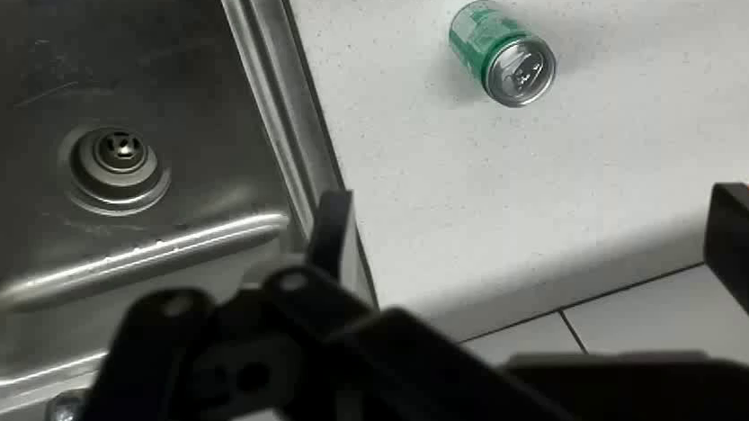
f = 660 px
To pick up the can at (503, 52), how wide is it across? Measure in cm.
Just about 5.2 cm.
what is distance of the can at (503, 52) to the camera
Measure in cm.
Roughly 47.1 cm.
